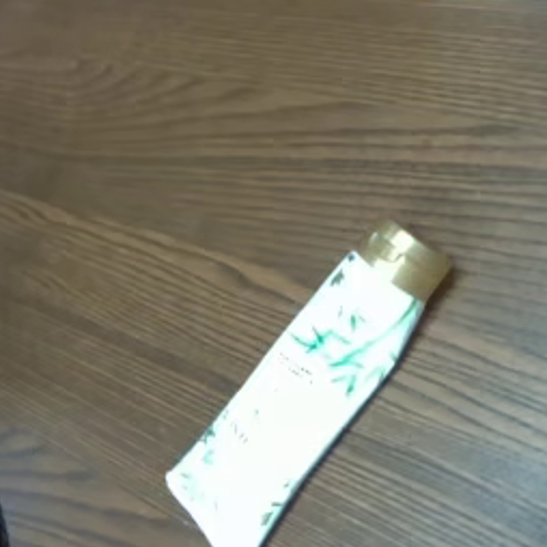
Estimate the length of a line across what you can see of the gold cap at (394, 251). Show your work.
Real span ≈ 4.6 cm
Edges: (368, 233), (438, 283)
Apparent span = √((438 − 368)² + (283 − 233)²) = 86 px
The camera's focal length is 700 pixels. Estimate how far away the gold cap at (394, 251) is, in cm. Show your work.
Depth = focal length × real span / apparent span = 700 × 4.6 / 86 = 37.4 cm
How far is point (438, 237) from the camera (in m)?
0.404
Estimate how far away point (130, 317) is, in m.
0.483
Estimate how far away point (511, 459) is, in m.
0.354
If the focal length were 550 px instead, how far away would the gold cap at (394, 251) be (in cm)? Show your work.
Depth = focal length × real span / apparent span = 550 × 4.6 / 86 = 29.4 cm
